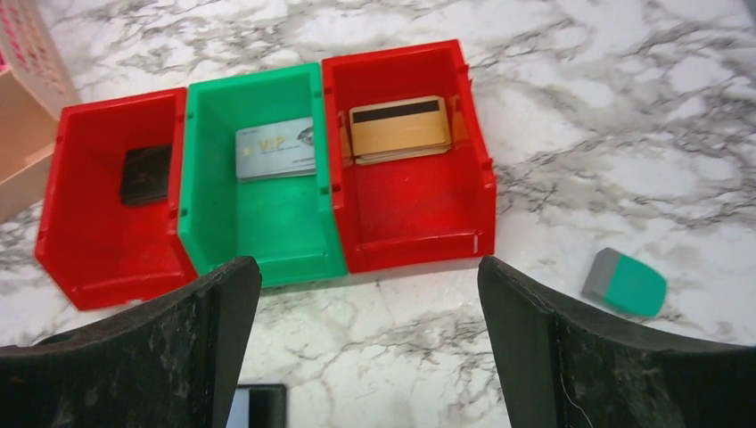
The width across the green bin works out to 4.7 inches.
In the real world, the longest dimension of the green bin is about 7.3 inches.
The z-distance from the camera to the green bin is 14.6 inches.
